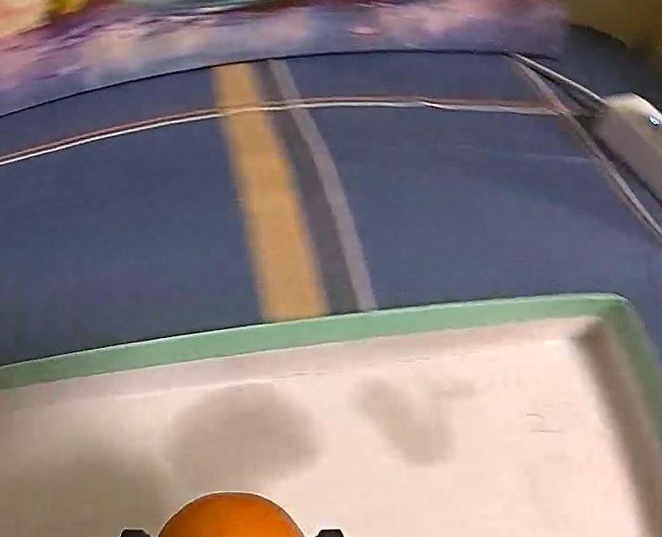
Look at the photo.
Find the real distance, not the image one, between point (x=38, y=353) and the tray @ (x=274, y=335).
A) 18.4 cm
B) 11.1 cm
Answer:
B
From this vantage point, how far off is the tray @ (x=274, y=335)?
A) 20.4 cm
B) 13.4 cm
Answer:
A
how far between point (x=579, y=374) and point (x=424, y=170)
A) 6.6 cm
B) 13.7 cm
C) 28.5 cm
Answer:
B
